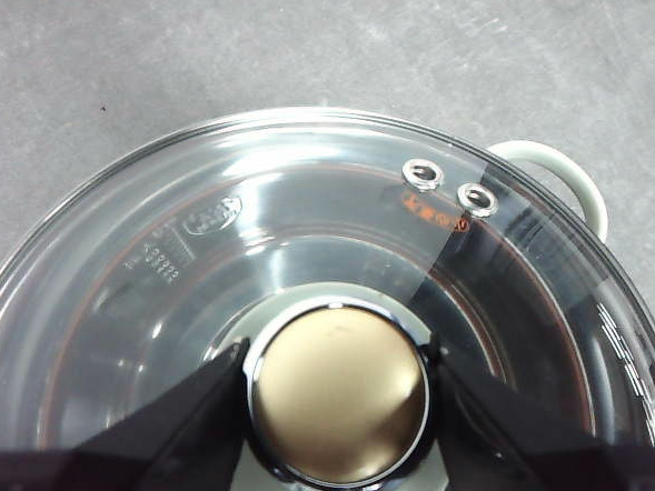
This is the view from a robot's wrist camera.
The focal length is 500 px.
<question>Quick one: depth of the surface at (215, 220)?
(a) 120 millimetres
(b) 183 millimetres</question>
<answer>(b) 183 millimetres</answer>
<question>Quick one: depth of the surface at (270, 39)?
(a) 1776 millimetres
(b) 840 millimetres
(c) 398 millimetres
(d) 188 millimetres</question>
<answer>(c) 398 millimetres</answer>
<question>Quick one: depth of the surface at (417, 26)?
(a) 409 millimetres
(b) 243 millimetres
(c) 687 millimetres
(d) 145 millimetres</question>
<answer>(a) 409 millimetres</answer>
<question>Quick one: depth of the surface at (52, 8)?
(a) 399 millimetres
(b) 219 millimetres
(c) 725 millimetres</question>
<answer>(a) 399 millimetres</answer>
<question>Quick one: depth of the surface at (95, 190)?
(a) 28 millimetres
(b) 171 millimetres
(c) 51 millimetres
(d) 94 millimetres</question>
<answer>(b) 171 millimetres</answer>
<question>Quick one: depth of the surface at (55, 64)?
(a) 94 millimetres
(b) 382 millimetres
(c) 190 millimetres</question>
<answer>(b) 382 millimetres</answer>
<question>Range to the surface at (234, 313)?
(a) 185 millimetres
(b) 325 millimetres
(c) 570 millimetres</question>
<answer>(a) 185 millimetres</answer>
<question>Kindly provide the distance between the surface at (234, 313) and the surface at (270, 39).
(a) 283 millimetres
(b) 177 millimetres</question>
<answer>(a) 283 millimetres</answer>
